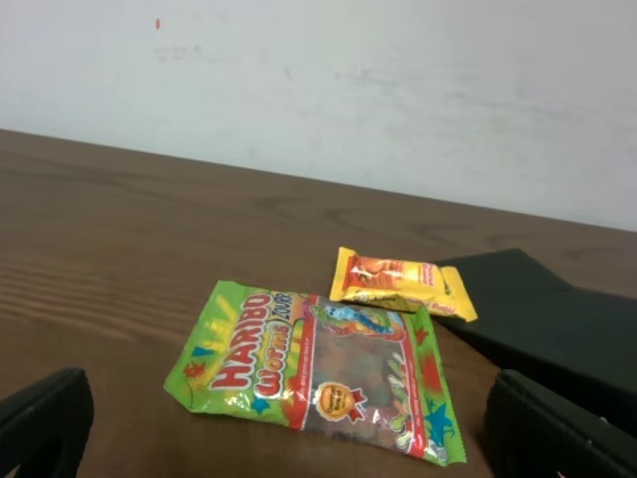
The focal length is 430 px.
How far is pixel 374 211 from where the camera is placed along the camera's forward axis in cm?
56.3

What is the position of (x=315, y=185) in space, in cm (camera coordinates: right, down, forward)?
(-0.6, -7.4, 60.0)

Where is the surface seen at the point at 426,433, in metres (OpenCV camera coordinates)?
(0.067, 0.121, 0.272)

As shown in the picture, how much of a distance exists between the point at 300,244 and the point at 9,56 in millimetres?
463

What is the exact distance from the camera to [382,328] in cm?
33.9

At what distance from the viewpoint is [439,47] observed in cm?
53.0

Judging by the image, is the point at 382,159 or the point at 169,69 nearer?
the point at 169,69

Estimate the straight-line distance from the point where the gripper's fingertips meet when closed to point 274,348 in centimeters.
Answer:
21.5

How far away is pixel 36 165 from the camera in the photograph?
50.7 centimetres

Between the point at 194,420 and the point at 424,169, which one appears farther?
the point at 424,169

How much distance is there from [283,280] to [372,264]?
84mm

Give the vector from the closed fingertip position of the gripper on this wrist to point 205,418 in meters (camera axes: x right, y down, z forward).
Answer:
(-0.063, 0.080, 0.171)

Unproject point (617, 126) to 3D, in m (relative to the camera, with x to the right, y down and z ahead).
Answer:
(0.383, -0.144, 0.579)

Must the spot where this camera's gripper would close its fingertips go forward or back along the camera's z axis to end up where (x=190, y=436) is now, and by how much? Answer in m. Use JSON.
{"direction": "forward", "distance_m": 0.159}

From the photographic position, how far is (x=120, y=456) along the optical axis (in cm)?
23.5

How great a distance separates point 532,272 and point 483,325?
15.2 centimetres

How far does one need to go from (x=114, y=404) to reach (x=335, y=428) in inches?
5.47

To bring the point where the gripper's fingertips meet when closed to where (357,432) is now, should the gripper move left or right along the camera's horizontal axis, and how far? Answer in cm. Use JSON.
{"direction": "right", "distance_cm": 3.2}

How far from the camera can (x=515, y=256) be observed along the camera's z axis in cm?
51.2

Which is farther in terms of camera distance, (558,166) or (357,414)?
(558,166)

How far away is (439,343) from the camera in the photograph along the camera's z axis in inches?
14.58

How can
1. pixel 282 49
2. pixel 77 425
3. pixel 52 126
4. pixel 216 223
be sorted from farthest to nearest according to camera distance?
pixel 52 126 > pixel 282 49 > pixel 216 223 > pixel 77 425

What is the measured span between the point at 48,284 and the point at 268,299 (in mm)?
183

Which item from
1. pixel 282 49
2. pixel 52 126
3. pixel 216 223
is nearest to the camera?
pixel 216 223

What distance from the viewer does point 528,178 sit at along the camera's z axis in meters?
0.617

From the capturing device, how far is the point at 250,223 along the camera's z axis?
480mm

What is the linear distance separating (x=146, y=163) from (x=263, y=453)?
0.435m
